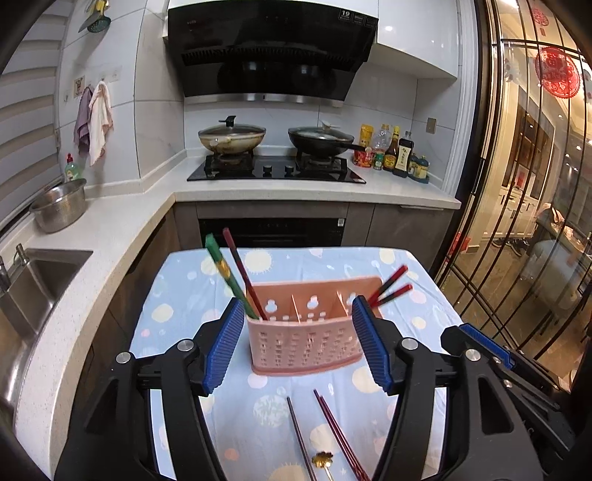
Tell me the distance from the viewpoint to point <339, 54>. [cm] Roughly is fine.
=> About 74 centimeters.
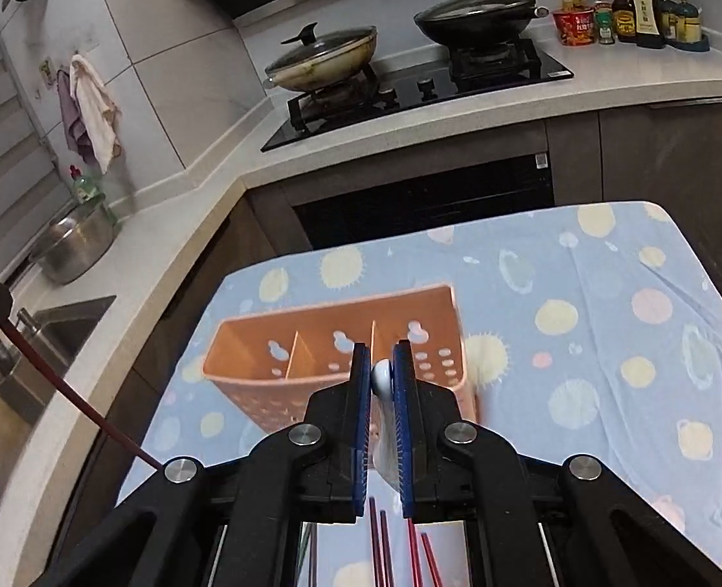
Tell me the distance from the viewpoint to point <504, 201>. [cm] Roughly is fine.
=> About 82 centimeters.
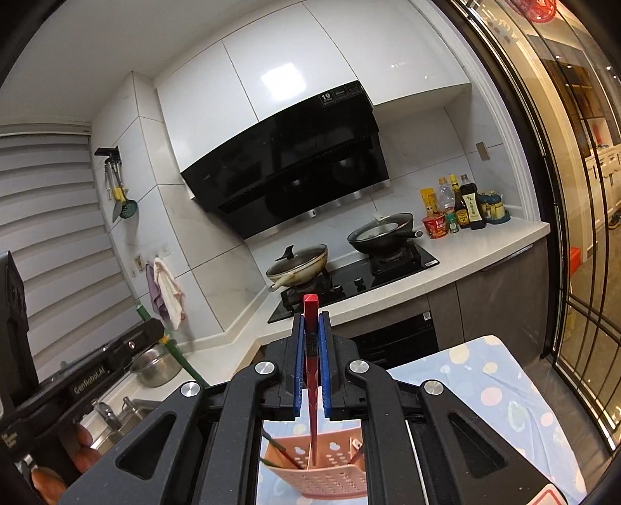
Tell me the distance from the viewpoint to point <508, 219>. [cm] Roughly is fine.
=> About 86 centimeters.
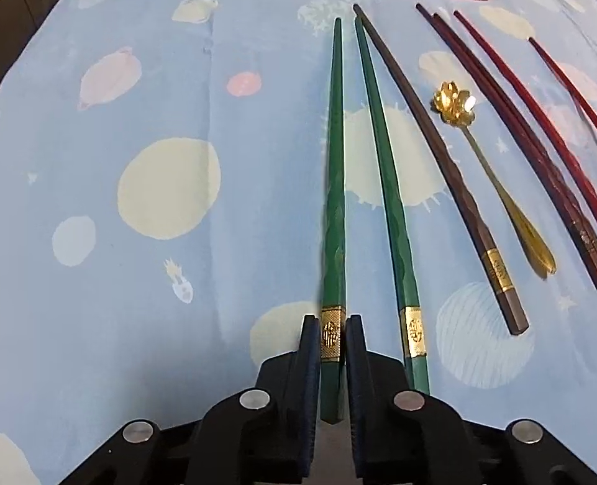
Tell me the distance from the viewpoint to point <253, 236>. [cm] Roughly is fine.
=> About 16 centimeters.
